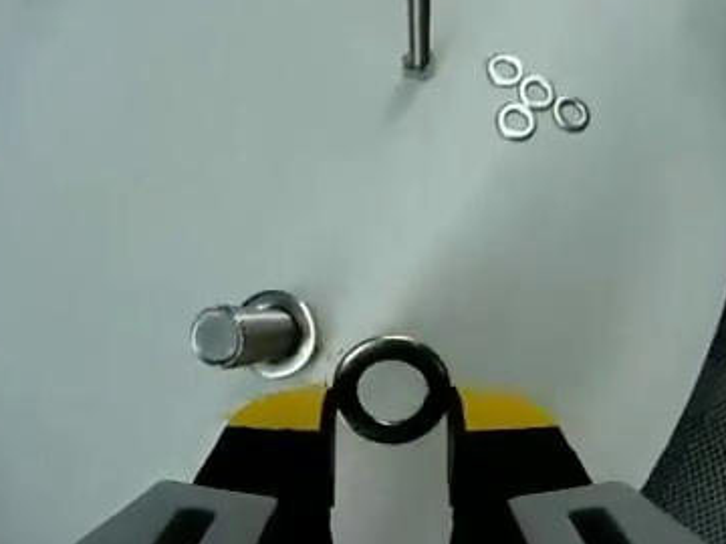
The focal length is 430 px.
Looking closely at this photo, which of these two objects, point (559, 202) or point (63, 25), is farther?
point (63, 25)

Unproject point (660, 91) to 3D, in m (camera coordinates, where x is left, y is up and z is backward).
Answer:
(-0.160, 0.090, -0.173)

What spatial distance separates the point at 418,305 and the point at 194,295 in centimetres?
10.4

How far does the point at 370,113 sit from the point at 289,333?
10.7 cm

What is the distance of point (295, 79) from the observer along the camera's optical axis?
19.9 cm

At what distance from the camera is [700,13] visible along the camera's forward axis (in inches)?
6.77

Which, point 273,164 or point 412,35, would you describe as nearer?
point 412,35

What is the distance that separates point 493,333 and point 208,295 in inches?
5.09

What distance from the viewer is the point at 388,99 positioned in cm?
19.1

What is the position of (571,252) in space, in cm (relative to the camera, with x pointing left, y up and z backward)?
(-9.2, 0.6, -17.3)

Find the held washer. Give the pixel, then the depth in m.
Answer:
[388, 389], 0.178 m

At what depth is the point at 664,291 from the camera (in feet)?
0.540

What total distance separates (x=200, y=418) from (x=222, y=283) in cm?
6.7

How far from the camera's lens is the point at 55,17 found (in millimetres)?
239

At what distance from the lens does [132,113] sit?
0.693 feet

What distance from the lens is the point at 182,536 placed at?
2.10 inches

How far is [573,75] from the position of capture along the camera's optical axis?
0.180 m

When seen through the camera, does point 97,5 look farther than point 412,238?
Yes
